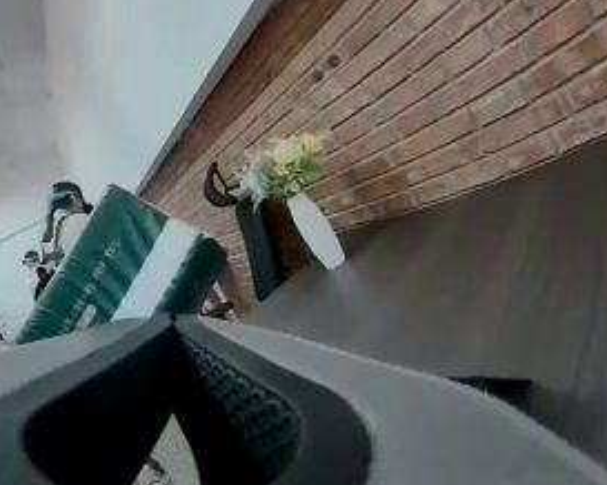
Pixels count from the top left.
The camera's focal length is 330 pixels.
Find the packet and give the pixel.
<107, 252>
Which is the closer of the two, the spot at pixel <23, 156> or the spot at pixel <156, 147>? Reply in plain English.
Of the spot at pixel <23, 156> and the spot at pixel <156, 147>, the shallower in depth is the spot at pixel <156, 147>.
